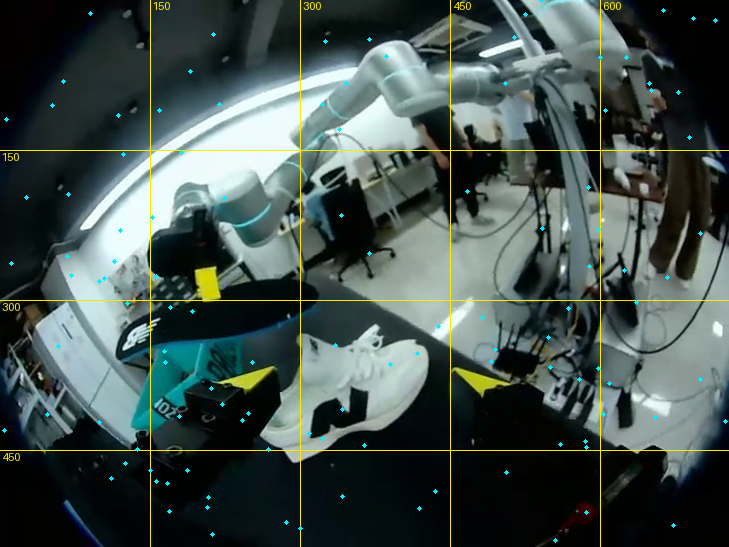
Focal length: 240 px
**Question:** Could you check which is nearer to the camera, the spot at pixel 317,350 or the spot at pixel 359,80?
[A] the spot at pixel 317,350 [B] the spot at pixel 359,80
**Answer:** A

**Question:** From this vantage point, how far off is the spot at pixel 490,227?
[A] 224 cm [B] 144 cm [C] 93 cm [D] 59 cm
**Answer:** A

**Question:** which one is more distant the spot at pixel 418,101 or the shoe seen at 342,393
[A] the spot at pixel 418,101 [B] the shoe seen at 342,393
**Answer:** A

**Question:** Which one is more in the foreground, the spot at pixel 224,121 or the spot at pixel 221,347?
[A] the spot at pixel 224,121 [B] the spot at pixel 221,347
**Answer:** B

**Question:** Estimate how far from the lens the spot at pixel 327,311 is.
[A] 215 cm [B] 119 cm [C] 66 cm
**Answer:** C

